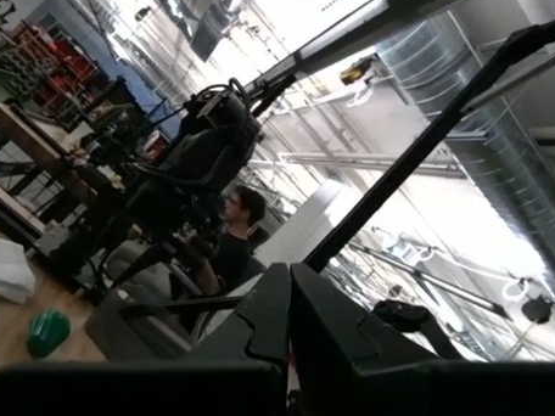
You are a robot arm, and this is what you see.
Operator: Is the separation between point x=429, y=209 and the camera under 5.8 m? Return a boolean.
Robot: true
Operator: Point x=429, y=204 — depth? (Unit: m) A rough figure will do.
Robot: I'd say 4.13 m.
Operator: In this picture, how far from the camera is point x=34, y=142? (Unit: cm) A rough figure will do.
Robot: 148 cm, roughly.
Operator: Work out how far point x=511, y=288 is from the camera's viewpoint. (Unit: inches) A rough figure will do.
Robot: Approximately 150 in.
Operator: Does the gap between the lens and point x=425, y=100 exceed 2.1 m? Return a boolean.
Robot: true
